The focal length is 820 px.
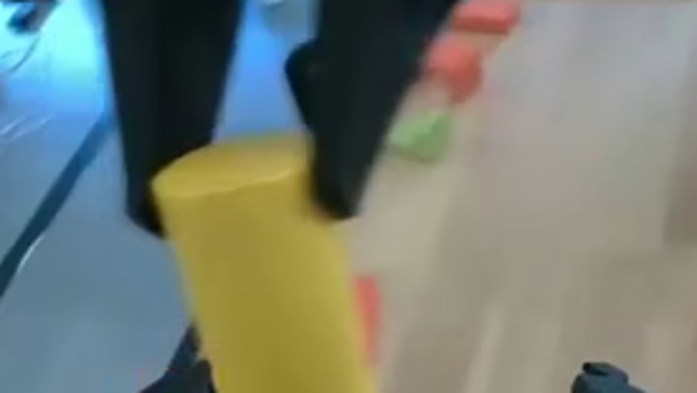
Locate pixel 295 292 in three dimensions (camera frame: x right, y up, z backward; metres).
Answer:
(-0.009, -0.016, -0.137)

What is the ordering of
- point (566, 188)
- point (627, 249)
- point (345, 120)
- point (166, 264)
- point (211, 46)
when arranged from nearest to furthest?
point (345, 120), point (211, 46), point (627, 249), point (566, 188), point (166, 264)

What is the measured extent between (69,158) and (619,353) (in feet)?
6.460

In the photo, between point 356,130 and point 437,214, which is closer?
point 356,130

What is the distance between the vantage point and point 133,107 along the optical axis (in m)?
0.151

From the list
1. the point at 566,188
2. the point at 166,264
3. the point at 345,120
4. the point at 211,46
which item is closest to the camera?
the point at 345,120

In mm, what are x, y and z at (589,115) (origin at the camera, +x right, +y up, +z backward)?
(175, 58, -612)

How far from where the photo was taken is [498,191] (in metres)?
0.585

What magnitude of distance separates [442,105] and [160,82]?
1.722ft

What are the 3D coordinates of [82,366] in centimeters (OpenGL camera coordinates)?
(-55.3, -35.3, -166.2)

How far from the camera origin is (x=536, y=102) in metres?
0.638

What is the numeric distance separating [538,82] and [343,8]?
0.535m

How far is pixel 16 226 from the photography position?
2.066 meters

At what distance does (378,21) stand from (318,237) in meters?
0.038

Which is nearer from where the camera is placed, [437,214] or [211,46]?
[211,46]

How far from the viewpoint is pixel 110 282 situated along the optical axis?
71.80 inches

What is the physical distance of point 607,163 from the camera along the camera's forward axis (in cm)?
57.6

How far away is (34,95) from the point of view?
249.0cm

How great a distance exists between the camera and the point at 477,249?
21.73 inches

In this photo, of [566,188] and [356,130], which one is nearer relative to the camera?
[356,130]

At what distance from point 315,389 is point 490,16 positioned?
1.992 ft

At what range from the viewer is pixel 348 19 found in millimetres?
142

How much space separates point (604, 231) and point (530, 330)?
89 mm
